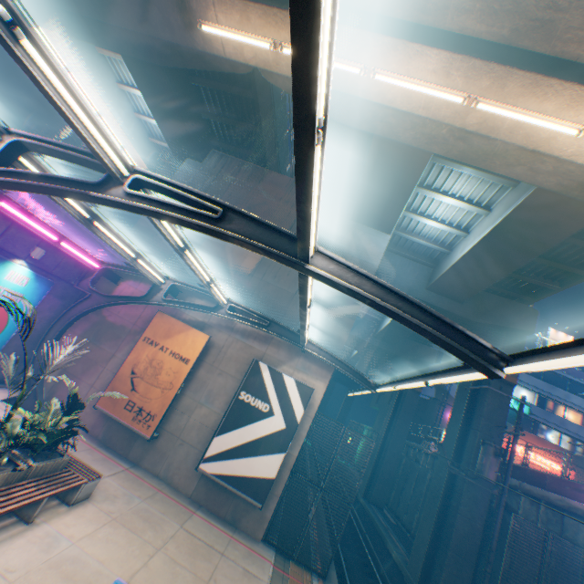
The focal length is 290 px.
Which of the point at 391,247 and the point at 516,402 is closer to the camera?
the point at 391,247

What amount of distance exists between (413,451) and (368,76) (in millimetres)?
29387

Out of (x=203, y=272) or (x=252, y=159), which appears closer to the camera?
(x=203, y=272)

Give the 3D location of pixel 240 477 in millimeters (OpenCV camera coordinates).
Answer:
(-1837, 6618, 10406)

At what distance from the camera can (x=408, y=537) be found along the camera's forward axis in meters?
21.2

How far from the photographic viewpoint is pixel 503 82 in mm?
6113

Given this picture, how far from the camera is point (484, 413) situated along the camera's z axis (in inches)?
612

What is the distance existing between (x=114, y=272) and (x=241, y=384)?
798cm

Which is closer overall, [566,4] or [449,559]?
[566,4]

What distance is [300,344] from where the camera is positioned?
11336mm

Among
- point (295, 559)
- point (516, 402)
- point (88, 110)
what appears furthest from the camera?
point (516, 402)

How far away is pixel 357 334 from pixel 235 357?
20.0 meters

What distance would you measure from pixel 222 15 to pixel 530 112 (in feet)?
25.5

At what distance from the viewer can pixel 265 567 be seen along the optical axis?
30.0 ft

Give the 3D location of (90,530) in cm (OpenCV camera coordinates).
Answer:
(-488, 578, 708)

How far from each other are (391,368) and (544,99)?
149ft

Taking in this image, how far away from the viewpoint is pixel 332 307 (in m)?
13.4

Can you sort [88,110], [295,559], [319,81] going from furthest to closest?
[295,559] → [88,110] → [319,81]

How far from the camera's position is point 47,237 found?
10.3 meters

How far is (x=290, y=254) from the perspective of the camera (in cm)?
460

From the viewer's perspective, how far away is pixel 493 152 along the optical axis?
805 centimetres

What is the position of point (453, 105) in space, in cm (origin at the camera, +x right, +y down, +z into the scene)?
(383, -441, 691)

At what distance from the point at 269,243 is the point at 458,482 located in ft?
55.4
